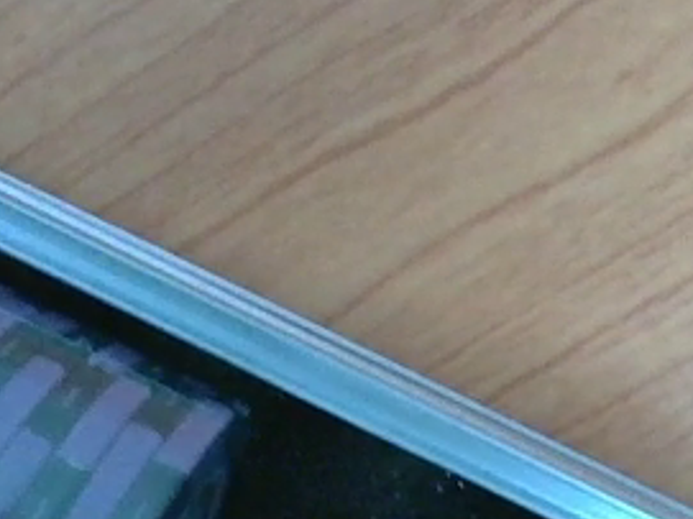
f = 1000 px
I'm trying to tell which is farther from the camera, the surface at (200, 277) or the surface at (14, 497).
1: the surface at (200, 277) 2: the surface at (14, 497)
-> 1
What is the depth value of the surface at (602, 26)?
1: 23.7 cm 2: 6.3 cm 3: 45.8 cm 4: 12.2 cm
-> 4
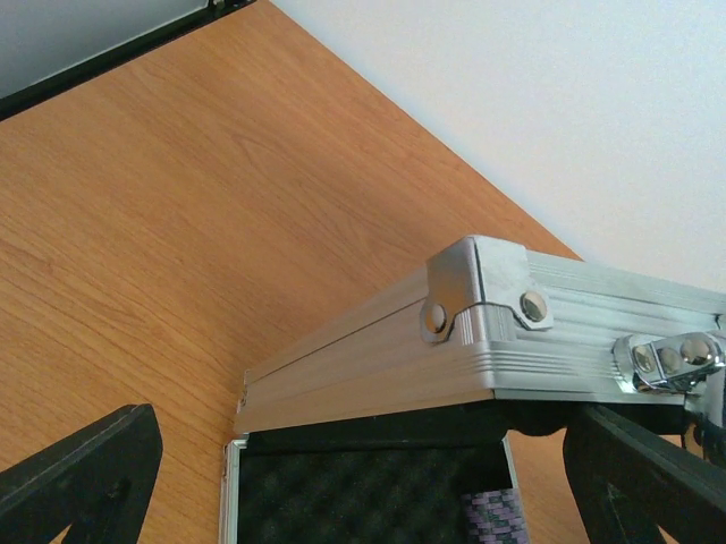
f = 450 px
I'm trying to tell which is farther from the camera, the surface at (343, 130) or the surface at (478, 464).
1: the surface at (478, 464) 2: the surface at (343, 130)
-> 2
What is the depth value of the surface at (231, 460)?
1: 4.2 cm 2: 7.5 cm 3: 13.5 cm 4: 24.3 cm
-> 4
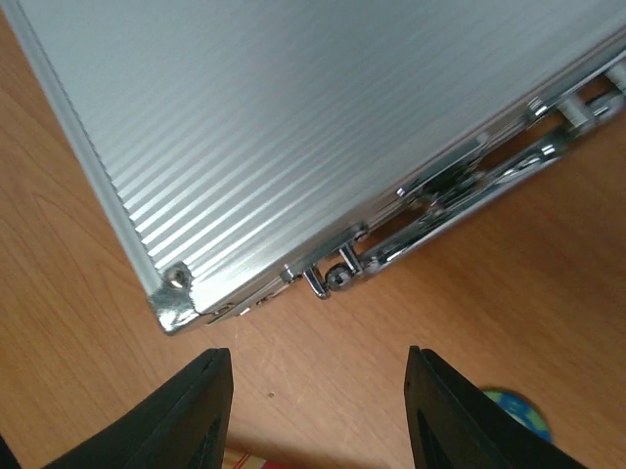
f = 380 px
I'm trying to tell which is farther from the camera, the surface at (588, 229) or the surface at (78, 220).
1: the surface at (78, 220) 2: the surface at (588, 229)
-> 1
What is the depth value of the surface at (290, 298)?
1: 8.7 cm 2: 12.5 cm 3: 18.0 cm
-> 3
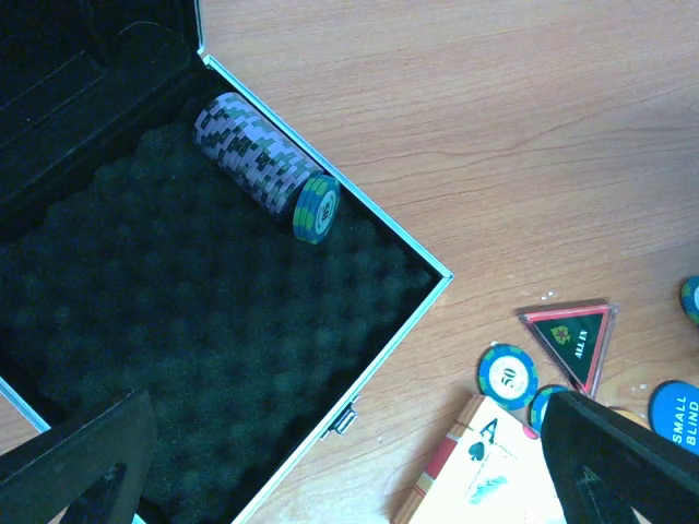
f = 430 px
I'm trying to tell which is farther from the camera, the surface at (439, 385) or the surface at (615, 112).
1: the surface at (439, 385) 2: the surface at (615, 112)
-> 2
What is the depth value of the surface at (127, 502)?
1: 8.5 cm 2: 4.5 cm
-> 1
